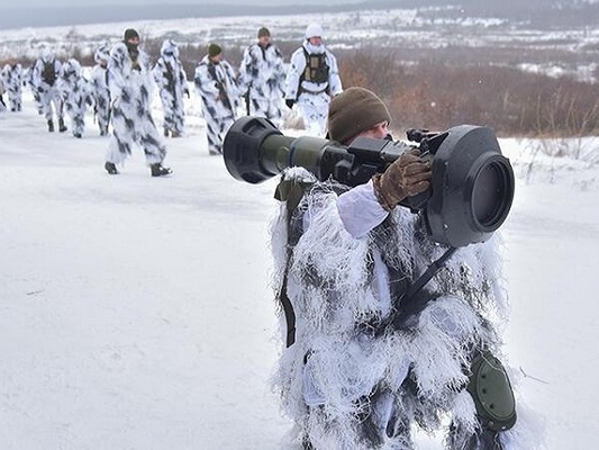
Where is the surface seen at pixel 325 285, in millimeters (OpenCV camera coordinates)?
(67, 156, 1877)

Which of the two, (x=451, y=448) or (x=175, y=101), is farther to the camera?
(x=175, y=101)

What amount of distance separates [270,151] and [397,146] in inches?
19.1

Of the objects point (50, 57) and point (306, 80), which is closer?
point (306, 80)

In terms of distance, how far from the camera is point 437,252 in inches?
78.1

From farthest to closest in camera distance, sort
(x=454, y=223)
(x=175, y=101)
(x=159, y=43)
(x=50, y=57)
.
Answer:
(x=159, y=43)
(x=50, y=57)
(x=175, y=101)
(x=454, y=223)

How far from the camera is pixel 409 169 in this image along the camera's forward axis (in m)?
1.61

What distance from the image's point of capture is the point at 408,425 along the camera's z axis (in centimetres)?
203

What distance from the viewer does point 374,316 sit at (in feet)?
6.25

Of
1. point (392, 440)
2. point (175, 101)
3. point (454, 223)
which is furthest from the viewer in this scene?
point (175, 101)

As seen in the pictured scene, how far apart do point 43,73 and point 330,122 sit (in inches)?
526

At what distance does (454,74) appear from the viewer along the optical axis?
29299 mm

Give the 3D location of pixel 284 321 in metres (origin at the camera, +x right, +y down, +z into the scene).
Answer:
(-0.05, 0.31, 2.30)

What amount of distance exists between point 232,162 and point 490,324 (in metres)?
0.90

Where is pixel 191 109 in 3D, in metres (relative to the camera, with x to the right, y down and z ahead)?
(-3.23, -3.45, 21.62)

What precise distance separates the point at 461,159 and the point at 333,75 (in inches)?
301

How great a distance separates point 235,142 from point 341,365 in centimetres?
74

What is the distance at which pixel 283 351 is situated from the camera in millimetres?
2225

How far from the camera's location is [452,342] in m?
1.91

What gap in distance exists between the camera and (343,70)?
2285 centimetres

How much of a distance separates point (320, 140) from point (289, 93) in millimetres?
7102

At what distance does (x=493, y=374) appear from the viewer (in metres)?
1.93

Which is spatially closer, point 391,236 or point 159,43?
point 391,236
